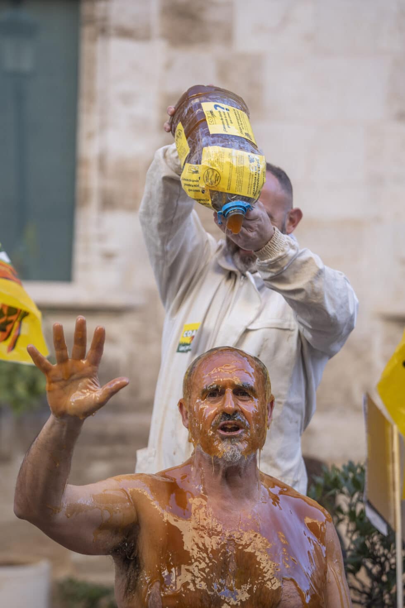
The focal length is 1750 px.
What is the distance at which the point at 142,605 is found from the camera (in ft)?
14.9

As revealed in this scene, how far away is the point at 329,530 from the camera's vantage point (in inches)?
198

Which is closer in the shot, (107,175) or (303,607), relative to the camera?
(303,607)

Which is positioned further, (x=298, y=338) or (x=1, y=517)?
(x=1, y=517)

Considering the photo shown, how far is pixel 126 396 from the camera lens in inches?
505

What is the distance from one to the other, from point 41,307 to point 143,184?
46.1 inches

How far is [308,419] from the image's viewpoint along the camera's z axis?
22.0 ft

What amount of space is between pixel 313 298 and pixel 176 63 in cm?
744

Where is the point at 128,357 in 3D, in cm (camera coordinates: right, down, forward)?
(-54, 39, 1277)

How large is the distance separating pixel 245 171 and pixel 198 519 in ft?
3.43

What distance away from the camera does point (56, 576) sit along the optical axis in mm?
12273

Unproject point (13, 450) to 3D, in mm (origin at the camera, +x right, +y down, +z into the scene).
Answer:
(-1362, 1055, 12672)

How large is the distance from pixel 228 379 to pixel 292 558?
52cm

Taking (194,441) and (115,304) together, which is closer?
(194,441)

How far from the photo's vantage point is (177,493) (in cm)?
487

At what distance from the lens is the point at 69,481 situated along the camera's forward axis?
12.3m

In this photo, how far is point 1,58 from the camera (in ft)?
44.7

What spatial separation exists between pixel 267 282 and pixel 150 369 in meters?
7.13

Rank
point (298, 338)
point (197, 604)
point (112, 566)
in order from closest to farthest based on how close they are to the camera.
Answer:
point (197, 604)
point (298, 338)
point (112, 566)

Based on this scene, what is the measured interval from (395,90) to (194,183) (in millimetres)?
7891

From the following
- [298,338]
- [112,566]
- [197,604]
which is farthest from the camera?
[112,566]

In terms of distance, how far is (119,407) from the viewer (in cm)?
1283

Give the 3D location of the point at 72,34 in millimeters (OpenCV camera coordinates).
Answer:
(-1011, -2100, 13687)
